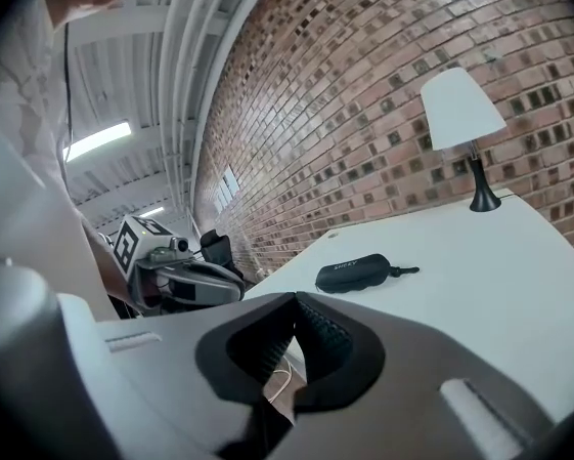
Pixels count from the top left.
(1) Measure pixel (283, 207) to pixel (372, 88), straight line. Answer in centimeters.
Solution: 85.4
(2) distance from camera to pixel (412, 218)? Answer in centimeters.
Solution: 45.3
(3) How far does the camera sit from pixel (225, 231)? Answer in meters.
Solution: 2.559
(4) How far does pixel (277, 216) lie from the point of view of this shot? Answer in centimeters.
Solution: 119.2
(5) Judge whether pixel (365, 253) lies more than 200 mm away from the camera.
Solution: Yep
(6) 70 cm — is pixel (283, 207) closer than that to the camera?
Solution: Nope
